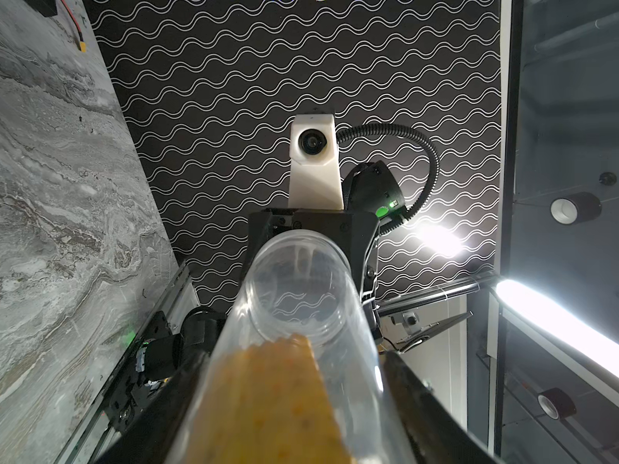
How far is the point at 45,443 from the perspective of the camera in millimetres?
272

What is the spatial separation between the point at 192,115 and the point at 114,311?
43.0 cm

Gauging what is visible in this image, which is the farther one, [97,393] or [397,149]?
[397,149]

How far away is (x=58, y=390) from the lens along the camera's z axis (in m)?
0.296

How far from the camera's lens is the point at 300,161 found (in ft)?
0.715

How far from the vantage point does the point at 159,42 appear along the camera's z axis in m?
0.548

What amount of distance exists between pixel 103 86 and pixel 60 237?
326 millimetres

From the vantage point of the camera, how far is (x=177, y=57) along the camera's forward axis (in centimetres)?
56.2

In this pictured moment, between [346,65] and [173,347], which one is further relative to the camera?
[346,65]

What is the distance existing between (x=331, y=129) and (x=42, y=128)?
0.405 meters

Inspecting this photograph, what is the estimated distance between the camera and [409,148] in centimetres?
69.1

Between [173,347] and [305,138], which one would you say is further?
[173,347]

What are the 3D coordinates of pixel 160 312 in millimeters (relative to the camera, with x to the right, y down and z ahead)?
(-308, 153, 524)

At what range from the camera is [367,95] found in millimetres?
642

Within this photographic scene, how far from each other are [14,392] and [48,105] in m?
0.344

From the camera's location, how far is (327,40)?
1.954 ft

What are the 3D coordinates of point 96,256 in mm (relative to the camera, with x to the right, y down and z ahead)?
(-334, 36, 390)
